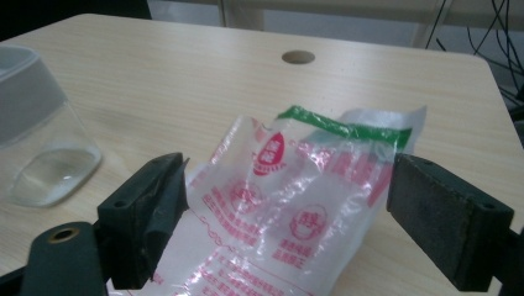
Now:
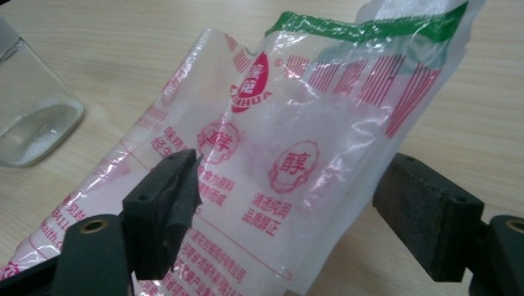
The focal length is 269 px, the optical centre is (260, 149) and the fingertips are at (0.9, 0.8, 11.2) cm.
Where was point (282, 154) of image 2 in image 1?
[298, 212]
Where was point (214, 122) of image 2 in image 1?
[240, 181]
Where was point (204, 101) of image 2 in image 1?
[235, 166]
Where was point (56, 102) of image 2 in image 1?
[70, 146]
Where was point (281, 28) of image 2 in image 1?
[291, 116]
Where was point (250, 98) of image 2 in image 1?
[269, 166]
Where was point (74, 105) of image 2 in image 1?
[92, 151]
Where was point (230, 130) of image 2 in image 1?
[254, 188]
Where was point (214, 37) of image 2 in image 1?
[244, 121]
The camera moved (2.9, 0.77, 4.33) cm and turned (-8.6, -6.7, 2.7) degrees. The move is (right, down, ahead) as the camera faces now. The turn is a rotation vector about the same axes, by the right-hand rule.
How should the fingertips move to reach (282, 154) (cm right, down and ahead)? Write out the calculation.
In image 1: (298, 212)
Lens distortion: small
Corrected for the turn = (298, 212) rotated by (8.6, 6.7, -2.7) degrees = (332, 169)
Shift in x = 332 - 282 = 50 px
Pixels from centre = 332 - 260 = 72 px
Depth = (focal length * move right - pixels from centre * move ahead) / shift = (269 * 2.9 - 72 * 4.33) / 50 = (780.1 - 311.76) / 50 = 468.34 / 50 = 9.4 cm
Right of the camera = (x - centre x) * depth / focal length = (282 - 260) * 9.4 / 269 = 0.8 cm
Down from the camera = (y - centre y) * depth / focal length = (154 - 149) * 9.4 / 269 = 0.2 cm
Offset = (right, down, depth) - fingertips = (0.8, 0.2, 9.4) - (0.9, 0.8, 11.2) = (-0.1, -0.6, -1.8) cm
Between the fingers? maybe
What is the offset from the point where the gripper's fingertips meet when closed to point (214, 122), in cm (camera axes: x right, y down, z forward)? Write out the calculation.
In image 1: (240, 181)
Lens distortion: small
Corrected for the turn = (240, 181) rotated by (8.6, 6.7, -2.7) degrees = (272, 141)
Shift in x = 272 - 214 = 58 px
Pixels from centre = 272 - 260 = 12 px
Depth = (focal length * move right - pixels from centre * move ahead) / shift = (269 * 2.9 - 12 * 4.33) / 58 = (780.1 - 51.96) / 58 = 728.14 / 58 = 12.6 cm
Right of the camera = (x - centre x) * depth / focal length = (214 - 260) * 12.6 / 269 = -2.2 cm
Down from the camera = (y - centre y) * depth / focal length = (122 - 149) * 12.6 / 269 = -1.3 cm
Offset = (right, down, depth) - fingertips = (-2.2, -1.3, 12.6) - (0.9, 0.8, 11.2) = (-3.1, -2.1, 1.4) cm
Between the fingers? no
